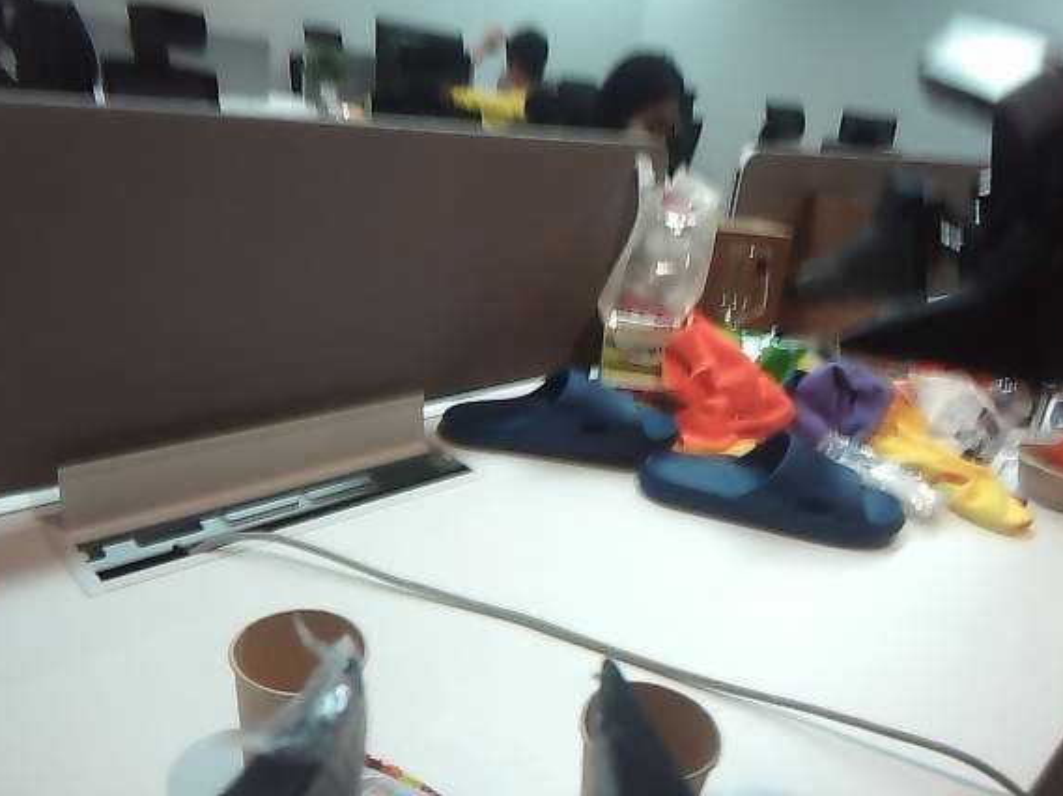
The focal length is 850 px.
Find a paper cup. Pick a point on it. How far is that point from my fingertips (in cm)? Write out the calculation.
Where the fingertips would meet: pixel (476, 689), depth ≈ 9.5 cm
Paper cup: pixel (271, 664), depth ≈ 49.5 cm
Forward = object depth - fingertip depth = 49.5 - 9.5 = 40.0 cm
Right of the fingertips ≈ -15.8 cm
Down from the fingertips ≈ 14.5 cm
Total distance = √(forward² + right² + down²) = √(40.0² + (-15.8)² + 14.5²) = 45.4 cm
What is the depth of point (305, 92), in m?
4.129
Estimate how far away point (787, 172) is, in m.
1.414
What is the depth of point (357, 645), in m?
0.494
